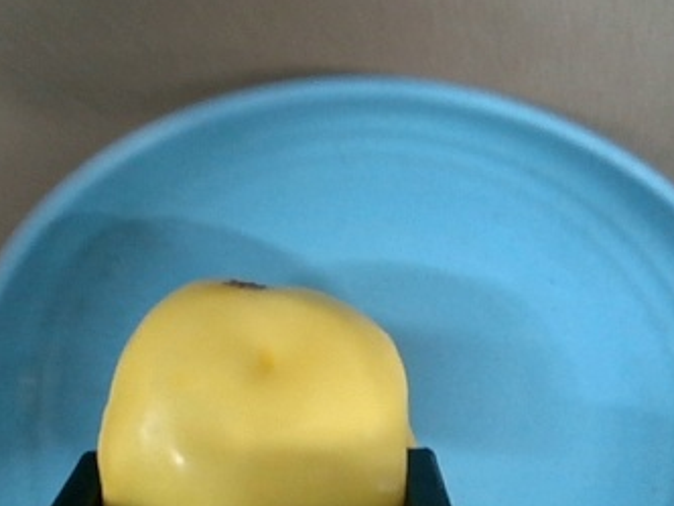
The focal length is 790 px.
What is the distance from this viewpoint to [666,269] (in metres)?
0.17

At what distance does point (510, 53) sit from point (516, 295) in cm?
5.5

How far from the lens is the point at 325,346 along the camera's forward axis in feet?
0.48

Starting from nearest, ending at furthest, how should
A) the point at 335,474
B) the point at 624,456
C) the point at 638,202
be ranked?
the point at 335,474 → the point at 638,202 → the point at 624,456

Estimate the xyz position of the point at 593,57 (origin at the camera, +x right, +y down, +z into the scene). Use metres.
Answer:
(0.056, -0.043, 0.170)

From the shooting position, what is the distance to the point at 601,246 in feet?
0.57

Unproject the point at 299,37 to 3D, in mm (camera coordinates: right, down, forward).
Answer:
(-9, -48, 174)

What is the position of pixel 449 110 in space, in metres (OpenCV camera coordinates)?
(0.024, -0.030, 0.167)

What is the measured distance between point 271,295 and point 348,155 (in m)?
0.04

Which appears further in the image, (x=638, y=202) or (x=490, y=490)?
(x=490, y=490)

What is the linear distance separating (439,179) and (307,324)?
0.05 meters

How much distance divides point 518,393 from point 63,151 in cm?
12.4

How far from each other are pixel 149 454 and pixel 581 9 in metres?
0.12

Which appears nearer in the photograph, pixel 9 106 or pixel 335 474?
pixel 335 474

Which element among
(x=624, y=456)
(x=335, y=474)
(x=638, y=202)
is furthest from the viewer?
(x=624, y=456)

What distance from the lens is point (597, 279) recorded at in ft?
0.58

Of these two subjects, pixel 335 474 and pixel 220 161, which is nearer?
pixel 335 474

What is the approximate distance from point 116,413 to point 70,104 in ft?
0.26

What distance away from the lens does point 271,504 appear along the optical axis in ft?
0.44

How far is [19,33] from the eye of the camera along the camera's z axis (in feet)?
0.59

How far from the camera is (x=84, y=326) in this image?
0.19m

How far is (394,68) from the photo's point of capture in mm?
174

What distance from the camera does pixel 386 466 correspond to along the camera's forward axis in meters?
0.14
